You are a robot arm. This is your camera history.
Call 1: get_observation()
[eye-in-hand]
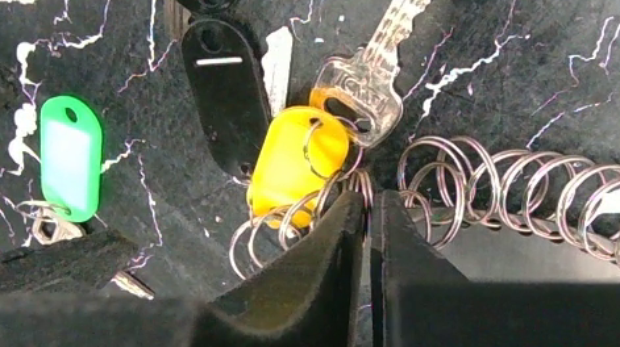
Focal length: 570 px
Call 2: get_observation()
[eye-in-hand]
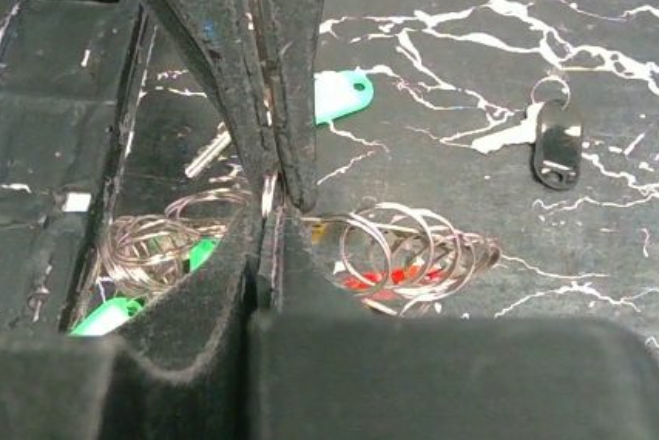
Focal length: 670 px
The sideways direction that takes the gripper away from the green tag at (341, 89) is left.
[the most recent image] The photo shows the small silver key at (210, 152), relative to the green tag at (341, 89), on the left.
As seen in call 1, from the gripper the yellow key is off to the left.
